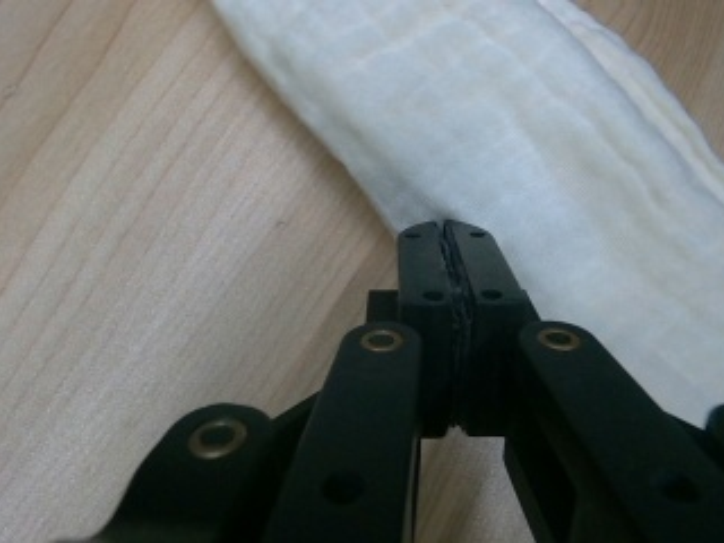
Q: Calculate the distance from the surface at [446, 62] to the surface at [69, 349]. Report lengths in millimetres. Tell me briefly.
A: The distance from the surface at [446, 62] to the surface at [69, 349] is 101 mm.
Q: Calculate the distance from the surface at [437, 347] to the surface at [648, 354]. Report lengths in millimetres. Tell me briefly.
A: The distance from the surface at [437, 347] to the surface at [648, 354] is 48 mm.
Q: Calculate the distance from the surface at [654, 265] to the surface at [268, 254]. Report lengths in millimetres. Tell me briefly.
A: The distance from the surface at [654, 265] to the surface at [268, 254] is 84 mm.
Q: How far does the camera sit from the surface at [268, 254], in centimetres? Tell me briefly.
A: The estimated depth of the surface at [268, 254] from the camera is 11.4 cm.
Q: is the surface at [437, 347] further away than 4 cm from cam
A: Yes
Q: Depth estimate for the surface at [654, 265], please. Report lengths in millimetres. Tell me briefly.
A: From where the picture was taken, the surface at [654, 265] is about 97 mm away.
